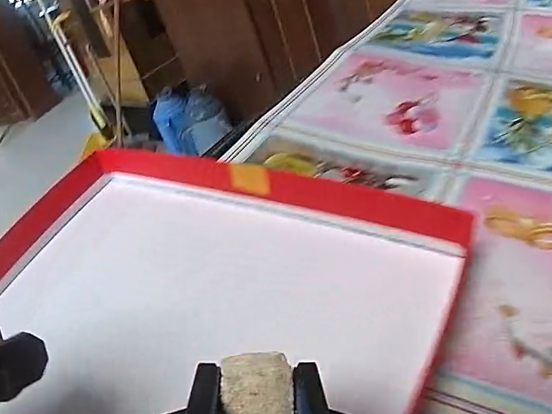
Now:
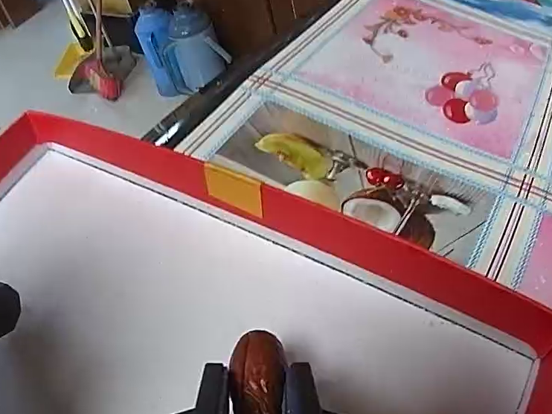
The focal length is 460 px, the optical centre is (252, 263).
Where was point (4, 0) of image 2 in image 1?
[24, 92]
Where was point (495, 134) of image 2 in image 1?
[435, 136]
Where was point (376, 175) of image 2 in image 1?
[348, 172]
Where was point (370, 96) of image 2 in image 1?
[344, 125]
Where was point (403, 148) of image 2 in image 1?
[368, 154]
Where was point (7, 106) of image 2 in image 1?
[34, 193]
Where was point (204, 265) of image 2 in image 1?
[233, 230]
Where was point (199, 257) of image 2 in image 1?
[229, 226]
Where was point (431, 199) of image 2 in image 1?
[387, 181]
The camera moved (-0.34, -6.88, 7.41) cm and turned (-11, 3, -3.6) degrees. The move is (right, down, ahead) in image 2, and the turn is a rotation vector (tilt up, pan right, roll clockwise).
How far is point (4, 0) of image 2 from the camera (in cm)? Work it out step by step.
In image 1: (24, 92)
Lens distortion: too large to triangulate
Depth ≈ 267.5 cm
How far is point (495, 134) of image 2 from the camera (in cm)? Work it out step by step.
In image 1: (435, 136)
Lens distortion: too large to triangulate
Depth ≈ 19.7 cm
